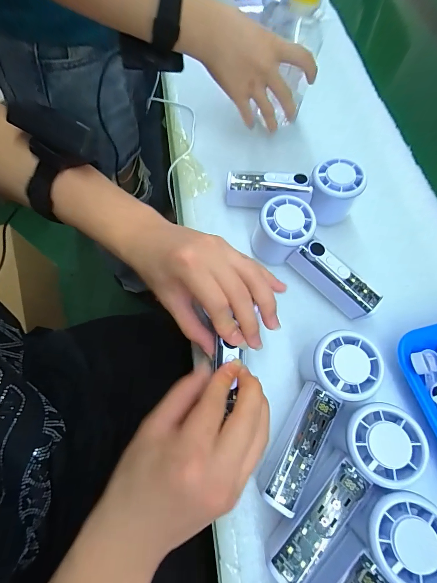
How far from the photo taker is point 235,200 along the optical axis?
1.154 ft

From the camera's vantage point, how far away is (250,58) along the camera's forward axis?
12.05 inches

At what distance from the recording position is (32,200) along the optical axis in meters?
0.284

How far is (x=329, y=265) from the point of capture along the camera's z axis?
28.8 centimetres

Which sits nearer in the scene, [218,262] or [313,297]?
[218,262]

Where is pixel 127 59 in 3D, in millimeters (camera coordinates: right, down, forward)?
(-102, -259, 318)

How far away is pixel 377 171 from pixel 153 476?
0.464 metres

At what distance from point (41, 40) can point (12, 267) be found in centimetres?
66.0

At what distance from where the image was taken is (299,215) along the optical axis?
0.952ft

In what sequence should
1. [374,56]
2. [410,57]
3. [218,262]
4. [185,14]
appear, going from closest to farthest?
1. [218,262]
2. [185,14]
3. [410,57]
4. [374,56]

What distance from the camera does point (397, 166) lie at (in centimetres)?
40.3

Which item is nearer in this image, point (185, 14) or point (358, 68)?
point (185, 14)

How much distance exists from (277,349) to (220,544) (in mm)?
177

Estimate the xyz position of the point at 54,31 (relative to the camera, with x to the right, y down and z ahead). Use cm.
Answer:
(-19.0, -30.2, 33.1)

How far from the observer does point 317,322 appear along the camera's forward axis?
308 mm

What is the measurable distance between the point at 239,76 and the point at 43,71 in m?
0.258

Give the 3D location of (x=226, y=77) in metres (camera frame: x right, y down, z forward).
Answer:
(0.009, -0.242, 0.322)

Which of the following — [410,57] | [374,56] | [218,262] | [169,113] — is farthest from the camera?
[374,56]

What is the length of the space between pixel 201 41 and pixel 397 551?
472 millimetres

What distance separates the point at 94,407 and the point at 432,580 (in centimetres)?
40.2

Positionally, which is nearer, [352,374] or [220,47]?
[352,374]

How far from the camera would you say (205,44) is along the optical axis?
300mm

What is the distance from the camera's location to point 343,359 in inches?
9.47
